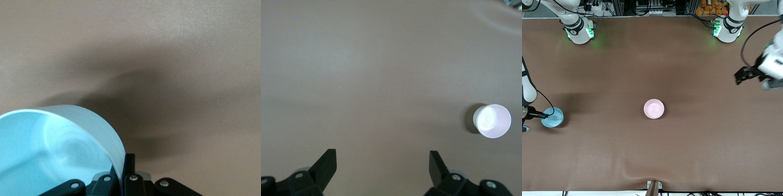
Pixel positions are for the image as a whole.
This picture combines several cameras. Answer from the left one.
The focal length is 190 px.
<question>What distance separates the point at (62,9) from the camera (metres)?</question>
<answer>0.173 metres.</answer>
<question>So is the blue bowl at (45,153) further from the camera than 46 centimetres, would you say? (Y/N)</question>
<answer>N.</answer>
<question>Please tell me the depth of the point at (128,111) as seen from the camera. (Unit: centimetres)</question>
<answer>19.5 centimetres.</answer>
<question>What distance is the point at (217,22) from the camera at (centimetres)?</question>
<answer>16.0 centimetres.</answer>
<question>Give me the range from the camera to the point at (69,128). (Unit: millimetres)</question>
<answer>178 millimetres.</answer>
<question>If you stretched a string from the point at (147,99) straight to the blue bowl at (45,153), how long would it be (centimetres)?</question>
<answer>11.6 centimetres.</answer>
